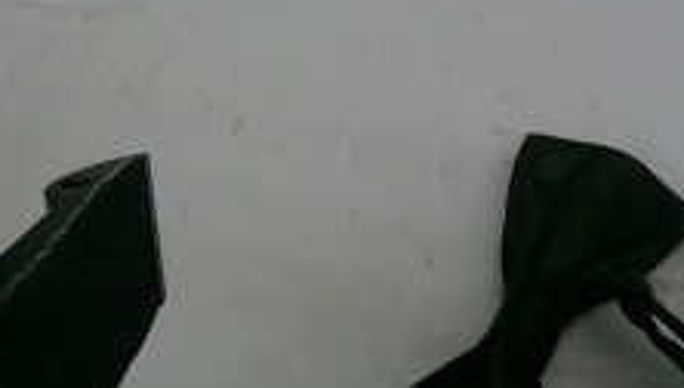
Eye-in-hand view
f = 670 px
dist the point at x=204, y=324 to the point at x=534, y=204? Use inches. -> 3.9 in
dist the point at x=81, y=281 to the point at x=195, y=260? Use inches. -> 4.9 in
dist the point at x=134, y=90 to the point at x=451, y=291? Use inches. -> 5.4 in
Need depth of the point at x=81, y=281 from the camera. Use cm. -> 8.1 cm
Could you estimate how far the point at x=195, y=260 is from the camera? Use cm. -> 20.4 cm
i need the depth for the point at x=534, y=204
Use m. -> 0.168 m
